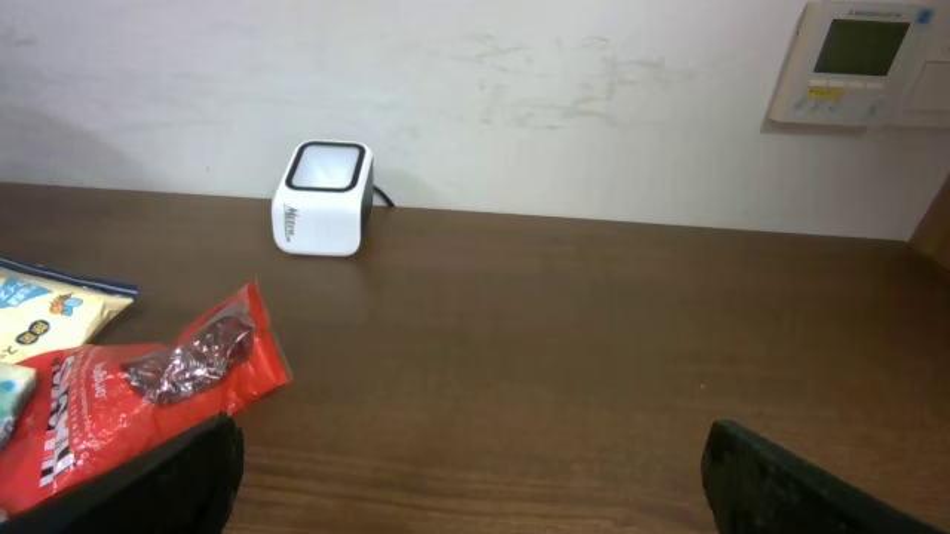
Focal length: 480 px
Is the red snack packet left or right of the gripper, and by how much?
Left: 19.9 centimeters
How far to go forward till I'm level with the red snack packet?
14.4 centimeters
